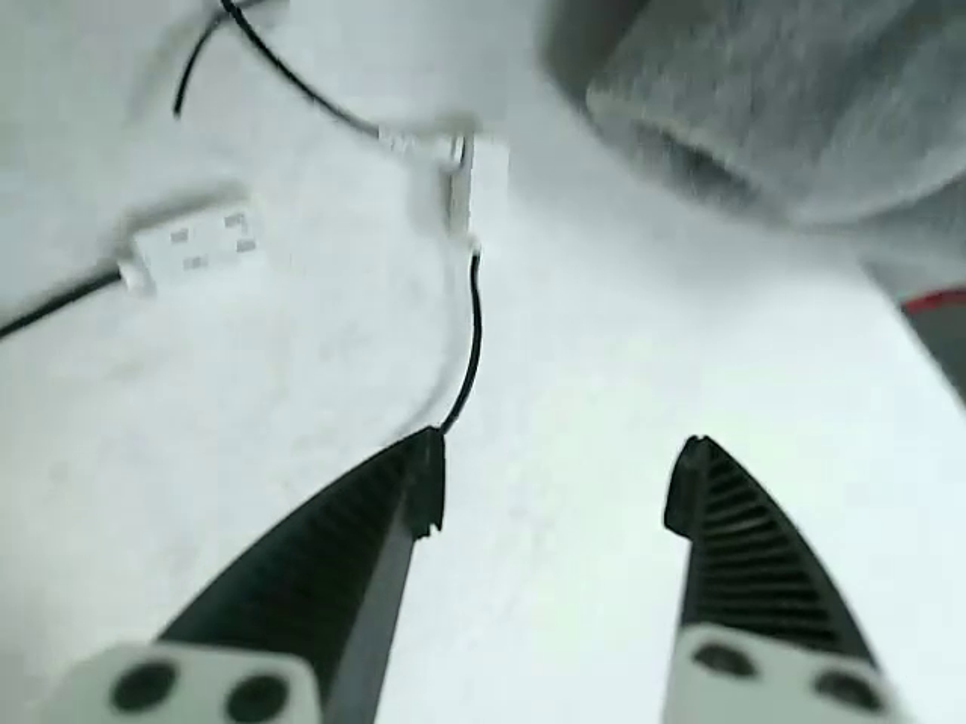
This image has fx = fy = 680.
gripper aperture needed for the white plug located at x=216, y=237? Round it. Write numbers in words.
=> one inch
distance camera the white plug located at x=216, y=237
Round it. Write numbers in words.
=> twelve inches
